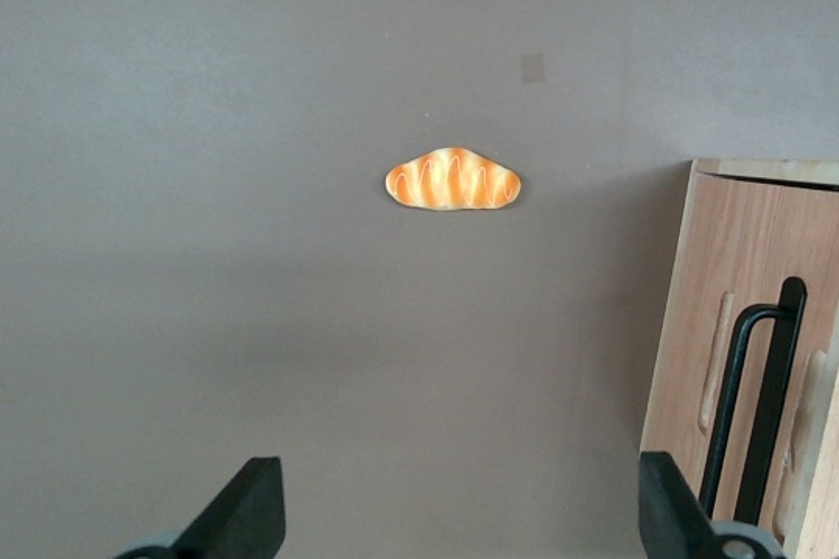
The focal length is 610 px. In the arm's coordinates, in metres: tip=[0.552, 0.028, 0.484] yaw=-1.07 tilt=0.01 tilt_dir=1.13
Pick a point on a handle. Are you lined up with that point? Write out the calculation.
Handle: pixel (786, 315)
Where the gripper would land: (492, 221)
Gap right in the image ≈ 0.192 m
Gap up in the image ≈ -0.029 m
Image right, in the arm's axes = (cos(yaw), sin(yaw)) = (cos(-1.07), sin(-1.07)) = (0.480, -0.877)
Image up, in the arm's axes = (-sin(yaw), cos(yaw)) = (0.877, 0.480)
Move = gap right × image right + gap up × image up = 0.192 × (0.480, -0.877) + (-0.029) × (0.877, 0.480) = (0.067, -0.182) m
New position = tip + move = (0.552, 0.028) + (0.067, -0.182) = (0.619, -0.154) m
Length of the move = √(0.067² + (-0.182)²) = 0.194 m
Lined up (within 0.02 m)? 0.194 ≥ 0.02, so no
